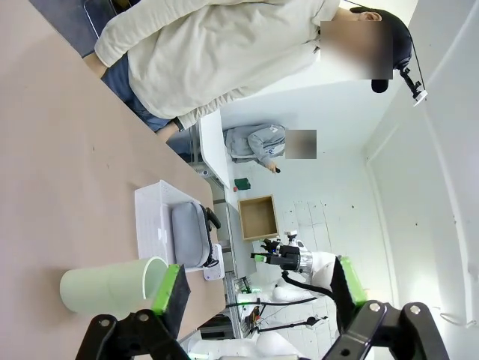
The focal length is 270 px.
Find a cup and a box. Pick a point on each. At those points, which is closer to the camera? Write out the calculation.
Cup: at (114, 289), depth ≈ 29.1 cm
Box: at (257, 211), depth ≈ 238.1 cm
Depths: 29.1 < 238.1
Closer: cup
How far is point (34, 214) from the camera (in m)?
0.298
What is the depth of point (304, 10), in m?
0.591
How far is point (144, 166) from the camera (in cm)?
66.5
